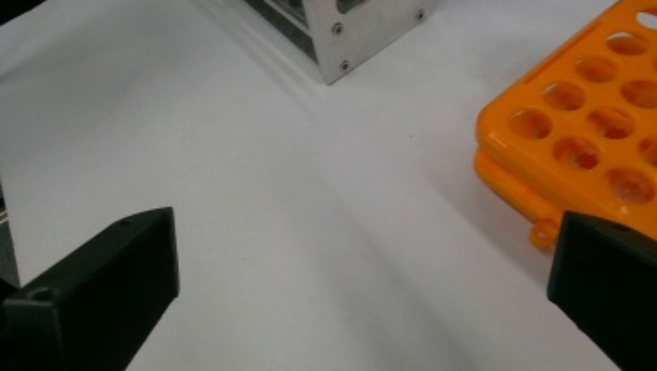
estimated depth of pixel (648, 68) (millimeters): 178
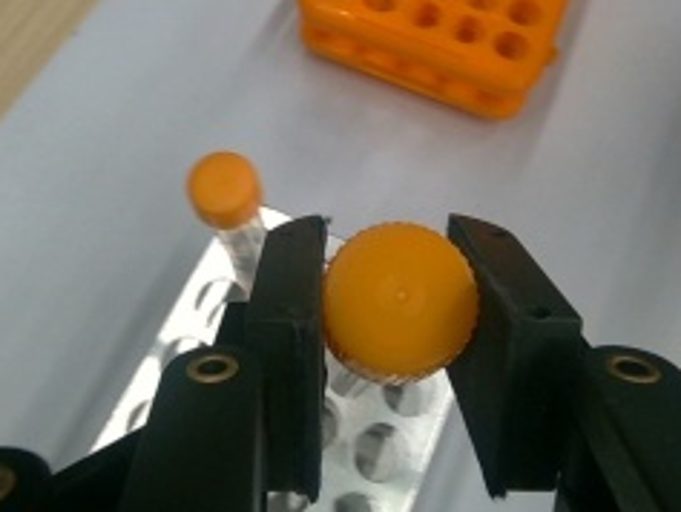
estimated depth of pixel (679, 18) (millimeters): 365
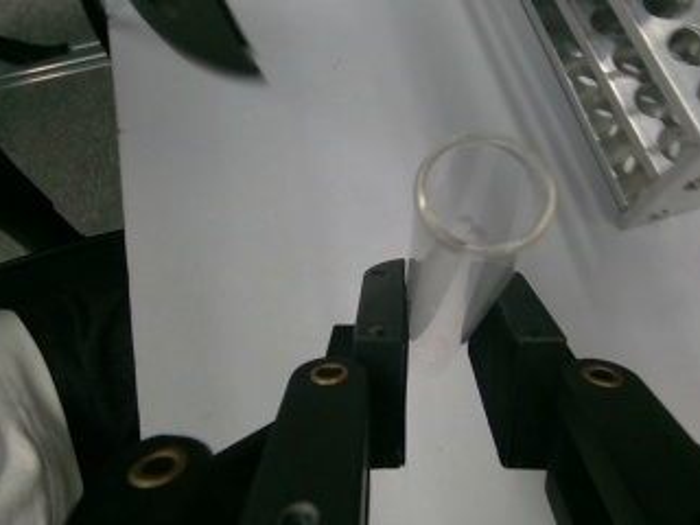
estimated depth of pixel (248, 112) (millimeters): 274
